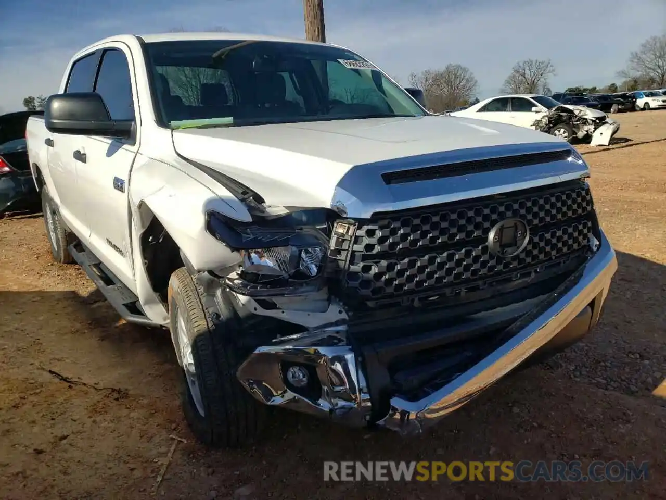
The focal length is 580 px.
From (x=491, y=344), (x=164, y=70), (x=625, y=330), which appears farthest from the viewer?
(x=625, y=330)

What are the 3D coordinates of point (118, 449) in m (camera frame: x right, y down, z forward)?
(-1.03, 0.96, 2.76)

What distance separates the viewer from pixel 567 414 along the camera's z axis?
2.96 m

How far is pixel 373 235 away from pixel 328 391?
580 millimetres

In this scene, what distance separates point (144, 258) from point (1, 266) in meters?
4.15

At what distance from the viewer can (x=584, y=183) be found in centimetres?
268

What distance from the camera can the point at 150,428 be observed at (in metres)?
2.93

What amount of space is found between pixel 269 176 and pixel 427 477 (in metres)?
1.48

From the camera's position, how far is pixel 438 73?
1903cm

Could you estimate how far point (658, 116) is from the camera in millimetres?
29719

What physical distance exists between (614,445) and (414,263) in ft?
4.73

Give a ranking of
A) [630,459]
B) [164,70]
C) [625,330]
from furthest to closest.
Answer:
[625,330]
[164,70]
[630,459]

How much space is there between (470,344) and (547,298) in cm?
43

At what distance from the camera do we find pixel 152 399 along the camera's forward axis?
3219 millimetres

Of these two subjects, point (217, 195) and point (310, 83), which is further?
point (310, 83)

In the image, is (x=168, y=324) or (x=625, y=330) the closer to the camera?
(x=168, y=324)

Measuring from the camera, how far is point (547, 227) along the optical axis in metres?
2.50

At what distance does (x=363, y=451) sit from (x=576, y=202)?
4.98 feet

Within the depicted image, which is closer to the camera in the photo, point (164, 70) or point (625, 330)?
point (164, 70)

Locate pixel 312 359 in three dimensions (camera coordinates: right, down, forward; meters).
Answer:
(-0.07, 0.38, 2.00)

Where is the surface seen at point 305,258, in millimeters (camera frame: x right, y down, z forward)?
(-103, 32, 2139)

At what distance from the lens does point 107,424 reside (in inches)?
117

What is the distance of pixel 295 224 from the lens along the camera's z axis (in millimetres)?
2182
